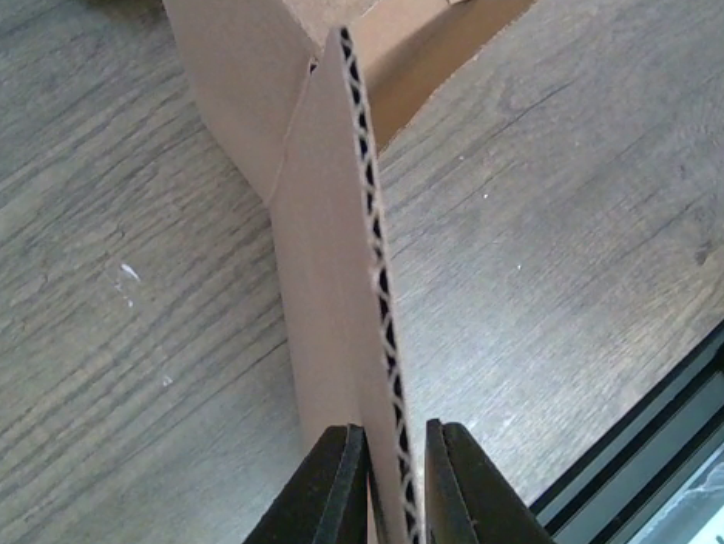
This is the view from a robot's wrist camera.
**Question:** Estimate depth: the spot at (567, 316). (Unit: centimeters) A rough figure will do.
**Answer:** 38

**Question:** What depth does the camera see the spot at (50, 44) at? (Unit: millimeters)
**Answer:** 328

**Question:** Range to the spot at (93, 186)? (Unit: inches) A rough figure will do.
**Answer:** 13

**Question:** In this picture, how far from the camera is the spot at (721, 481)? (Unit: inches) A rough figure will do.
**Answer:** 16

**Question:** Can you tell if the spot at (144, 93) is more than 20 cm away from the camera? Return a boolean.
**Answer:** true

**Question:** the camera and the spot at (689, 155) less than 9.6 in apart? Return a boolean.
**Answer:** false

